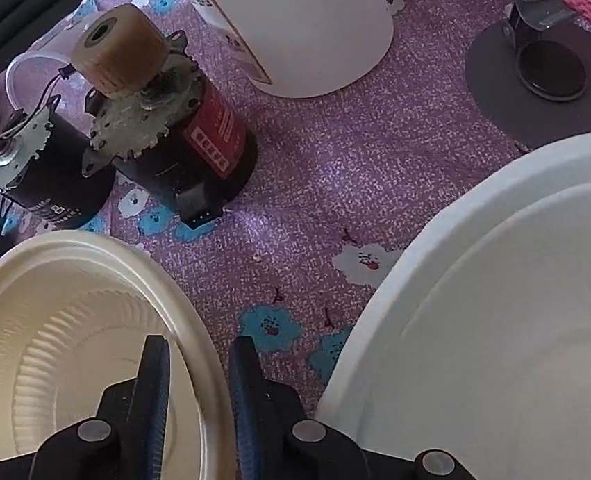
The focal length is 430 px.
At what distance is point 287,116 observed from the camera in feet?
0.650

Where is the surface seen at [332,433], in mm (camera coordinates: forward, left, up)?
(81, -9, -39)

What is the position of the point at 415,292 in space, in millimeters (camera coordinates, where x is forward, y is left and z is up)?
(97, -29, -12)

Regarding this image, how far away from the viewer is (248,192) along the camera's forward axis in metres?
0.193

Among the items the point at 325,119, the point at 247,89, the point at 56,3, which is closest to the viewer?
the point at 325,119

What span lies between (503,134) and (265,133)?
0.363 feet

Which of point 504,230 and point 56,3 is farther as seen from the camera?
point 56,3

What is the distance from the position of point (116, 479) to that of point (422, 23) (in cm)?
22.3

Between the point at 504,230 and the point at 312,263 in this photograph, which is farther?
the point at 312,263

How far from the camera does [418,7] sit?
0.647ft

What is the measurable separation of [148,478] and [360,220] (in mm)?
122

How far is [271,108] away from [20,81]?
0.510 feet

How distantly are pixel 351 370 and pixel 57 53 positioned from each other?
22.4cm

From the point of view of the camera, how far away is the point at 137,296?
15.5 cm

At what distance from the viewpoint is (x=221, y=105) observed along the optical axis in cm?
17.3

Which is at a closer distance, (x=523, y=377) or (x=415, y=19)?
(x=523, y=377)

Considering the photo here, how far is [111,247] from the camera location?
0.125m

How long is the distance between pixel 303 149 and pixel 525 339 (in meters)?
0.122

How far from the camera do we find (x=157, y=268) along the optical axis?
0.395 ft

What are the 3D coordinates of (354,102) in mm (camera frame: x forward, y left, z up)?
(191, -29, 63)

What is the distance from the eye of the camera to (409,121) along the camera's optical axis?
17.5 centimetres

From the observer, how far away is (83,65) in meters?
0.131

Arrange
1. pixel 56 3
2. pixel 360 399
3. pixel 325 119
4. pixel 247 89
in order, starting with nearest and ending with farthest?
pixel 360 399, pixel 325 119, pixel 247 89, pixel 56 3
